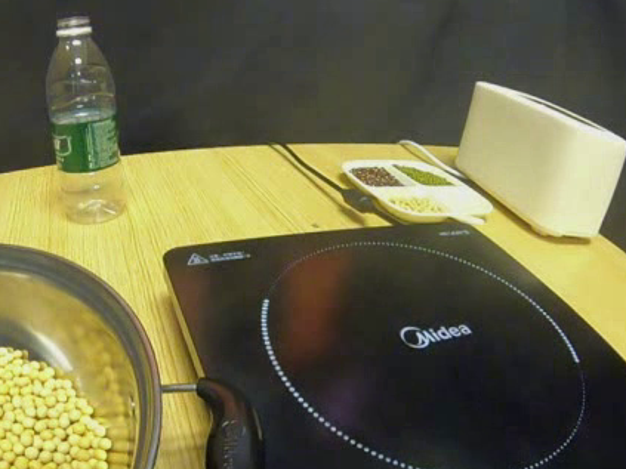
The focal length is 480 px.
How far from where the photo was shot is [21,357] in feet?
0.762

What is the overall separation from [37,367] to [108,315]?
2.79 inches

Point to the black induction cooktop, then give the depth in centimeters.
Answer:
(443, 422), 20.4 centimeters

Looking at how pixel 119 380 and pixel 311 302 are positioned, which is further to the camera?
pixel 311 302

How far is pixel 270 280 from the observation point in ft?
0.928

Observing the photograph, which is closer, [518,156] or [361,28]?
[518,156]

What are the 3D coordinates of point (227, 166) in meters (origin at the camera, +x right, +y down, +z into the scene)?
(-0.105, -0.100, 0.594)

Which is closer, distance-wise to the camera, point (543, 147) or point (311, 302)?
point (311, 302)

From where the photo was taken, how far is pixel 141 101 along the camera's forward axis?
0.636 metres

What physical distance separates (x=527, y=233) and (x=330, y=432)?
0.446 metres

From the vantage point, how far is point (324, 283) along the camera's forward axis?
0.289m

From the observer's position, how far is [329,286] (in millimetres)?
286

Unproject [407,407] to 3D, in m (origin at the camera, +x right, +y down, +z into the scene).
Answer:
(0.049, 0.089, 0.209)

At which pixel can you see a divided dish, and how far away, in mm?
(412, 187), 545 mm

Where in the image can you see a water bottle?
[85, 129]

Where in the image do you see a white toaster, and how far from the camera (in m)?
(542, 157), 0.506 m

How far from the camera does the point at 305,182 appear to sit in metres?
0.573

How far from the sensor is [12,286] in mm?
238

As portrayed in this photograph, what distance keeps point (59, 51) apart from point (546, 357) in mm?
462

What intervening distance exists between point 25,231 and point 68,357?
0.787 feet

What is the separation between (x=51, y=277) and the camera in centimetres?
23.5
